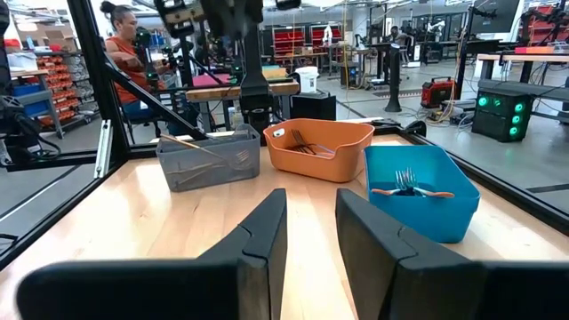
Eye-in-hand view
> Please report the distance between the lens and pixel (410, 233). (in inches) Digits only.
2.8
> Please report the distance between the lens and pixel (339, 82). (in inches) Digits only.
185.7
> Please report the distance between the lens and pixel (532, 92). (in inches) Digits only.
111.5
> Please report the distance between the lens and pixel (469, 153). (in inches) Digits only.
110.6
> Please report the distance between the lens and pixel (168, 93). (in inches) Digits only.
81.3
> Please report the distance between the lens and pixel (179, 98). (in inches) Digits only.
81.3
